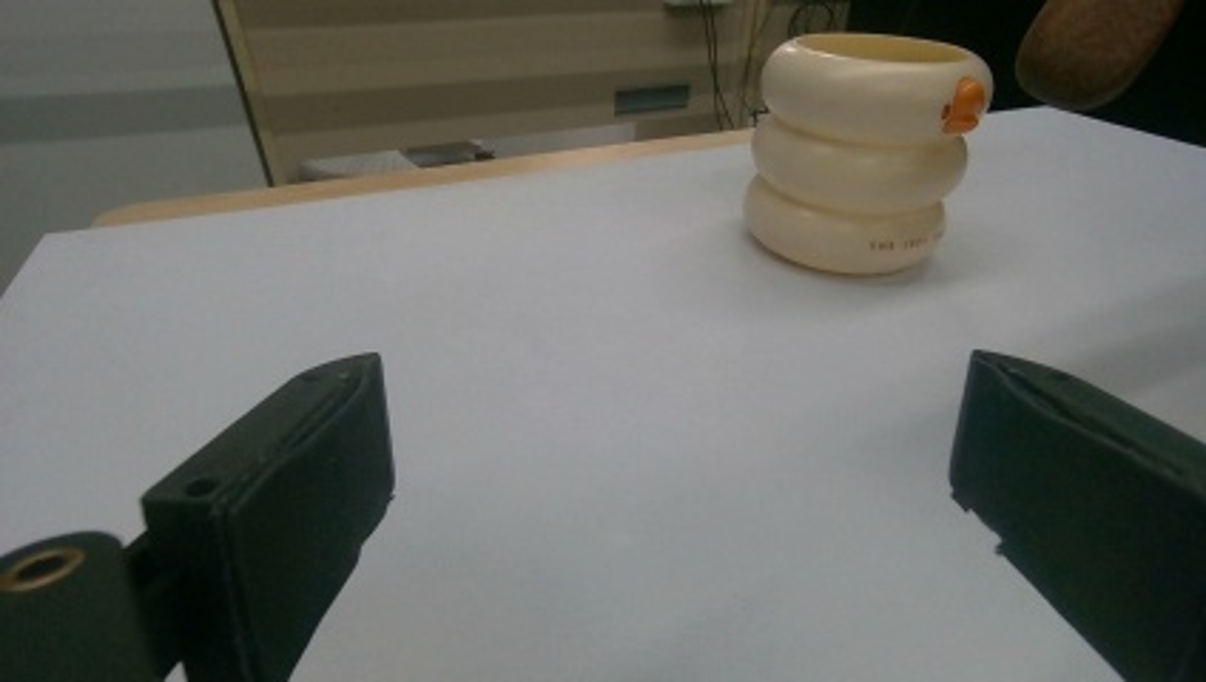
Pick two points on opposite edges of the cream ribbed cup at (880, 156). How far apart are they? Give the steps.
Physical span ≈ 9.8 cm
Endpoints: (752, 137), (966, 169)
Span in the image = √((966 − 752)² + (169 − 137)²) = 216 px
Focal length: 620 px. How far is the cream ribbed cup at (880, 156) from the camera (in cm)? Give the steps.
Depth = focal length × physical span / span in the image = 620 × 9.8 / 216 = 28.1 cm
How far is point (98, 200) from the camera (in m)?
1.14
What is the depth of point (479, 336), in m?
0.26
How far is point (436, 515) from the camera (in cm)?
18.0
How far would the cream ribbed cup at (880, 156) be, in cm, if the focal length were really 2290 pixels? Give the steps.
Depth = focal length × physical span / span in the image = 2290 × 9.8 / 216 = 103.9 cm
